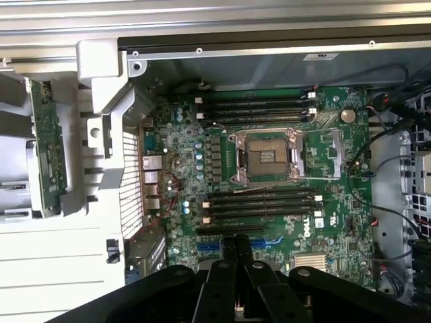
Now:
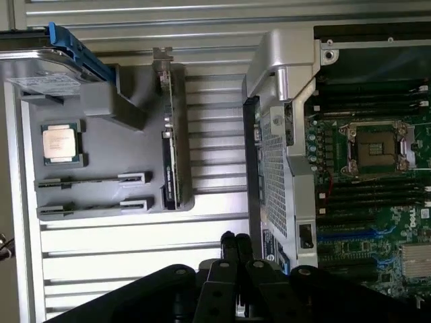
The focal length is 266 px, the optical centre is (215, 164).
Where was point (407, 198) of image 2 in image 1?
[301, 207]
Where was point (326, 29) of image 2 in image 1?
[130, 40]
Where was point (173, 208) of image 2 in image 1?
[41, 217]
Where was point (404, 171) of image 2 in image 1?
[296, 179]
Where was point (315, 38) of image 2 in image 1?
[120, 49]
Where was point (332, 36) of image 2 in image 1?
[138, 47]
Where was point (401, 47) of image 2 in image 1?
[212, 57]
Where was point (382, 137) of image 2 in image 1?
[274, 145]
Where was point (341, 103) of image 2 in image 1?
[231, 110]
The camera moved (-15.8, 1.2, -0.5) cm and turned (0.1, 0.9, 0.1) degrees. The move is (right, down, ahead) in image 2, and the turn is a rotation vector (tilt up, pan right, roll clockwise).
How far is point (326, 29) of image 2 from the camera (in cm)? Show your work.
In image 1: (130, 40)
Lens distortion: small
Without the rotation = (130, 40) rotated by (-0.1, -0.9, -0.1) degrees = (125, 40)
Shift in x = 125 - 326 = -201 px
Pixels from centre = 125 - 215 = -90 px
Depth = (focal length * move right - pixels from centre * move ahead) / shift = (266 * (-15.8) - (-90) * (-0.5)) / (-201) = (-4202.8 - 45) / (-201) = -4247.8 / (-201) = 21.1 cm
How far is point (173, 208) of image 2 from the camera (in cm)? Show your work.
In image 1: (41, 217)
Lens distortion: small
Without the rotation = (41, 217) rotated by (-0.1, -0.9, -0.1) degrees = (35, 218)
Shift in x = 35 - 173 = -138 px
Pixels from centre = 35 - 215 = -180 px
Depth = (focal length * move right - pixels from centre * move ahead) / shift = (266 * (-15.8) - (-180) * (-0.5)) / (-138) = (-4202.8 - 90) / (-138) = -4292.8 / (-138) = 31.1 cm
